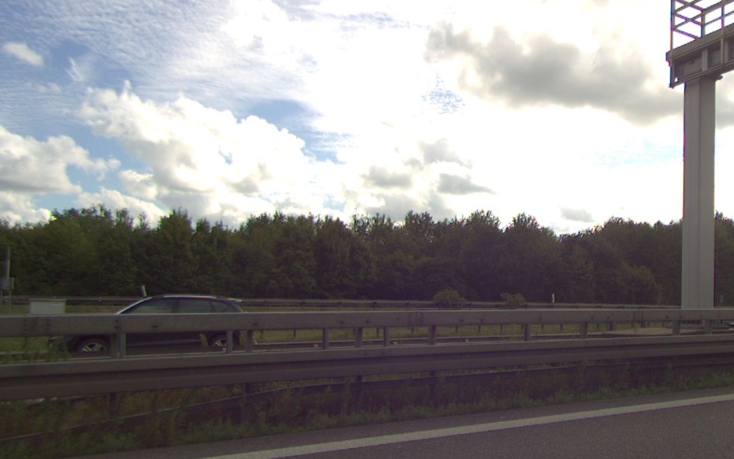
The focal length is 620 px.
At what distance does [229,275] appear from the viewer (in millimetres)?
53672

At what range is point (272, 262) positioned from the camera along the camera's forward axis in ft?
173

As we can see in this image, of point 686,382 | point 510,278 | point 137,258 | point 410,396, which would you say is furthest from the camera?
point 510,278

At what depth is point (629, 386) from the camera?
8537mm

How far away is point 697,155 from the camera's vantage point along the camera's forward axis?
11.2 meters

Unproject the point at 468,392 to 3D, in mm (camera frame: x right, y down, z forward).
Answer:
(1360, 2088, 8021)

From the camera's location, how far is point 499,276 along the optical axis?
58142mm

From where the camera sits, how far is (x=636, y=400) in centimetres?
746

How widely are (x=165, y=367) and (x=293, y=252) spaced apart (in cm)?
4638

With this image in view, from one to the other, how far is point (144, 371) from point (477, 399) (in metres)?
3.77

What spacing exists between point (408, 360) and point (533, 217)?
57.8m

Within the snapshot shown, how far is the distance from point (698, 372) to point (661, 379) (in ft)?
5.83

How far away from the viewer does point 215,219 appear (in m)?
56.8

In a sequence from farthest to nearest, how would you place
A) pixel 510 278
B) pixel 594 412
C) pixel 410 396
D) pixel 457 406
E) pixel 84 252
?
pixel 510 278 > pixel 84 252 > pixel 410 396 > pixel 457 406 > pixel 594 412

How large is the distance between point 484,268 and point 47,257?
121 feet

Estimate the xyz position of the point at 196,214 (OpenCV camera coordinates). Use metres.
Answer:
(-14.05, -1.11, 54.53)

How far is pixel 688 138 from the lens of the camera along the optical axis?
11.3 metres

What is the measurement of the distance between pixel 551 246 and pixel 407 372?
54367mm

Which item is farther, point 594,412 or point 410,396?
point 410,396

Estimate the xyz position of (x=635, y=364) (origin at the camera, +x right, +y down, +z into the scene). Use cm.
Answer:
(438, 210, 945)

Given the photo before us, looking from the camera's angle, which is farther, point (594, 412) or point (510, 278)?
point (510, 278)

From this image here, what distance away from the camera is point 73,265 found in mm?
51722

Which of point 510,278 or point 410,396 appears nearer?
point 410,396
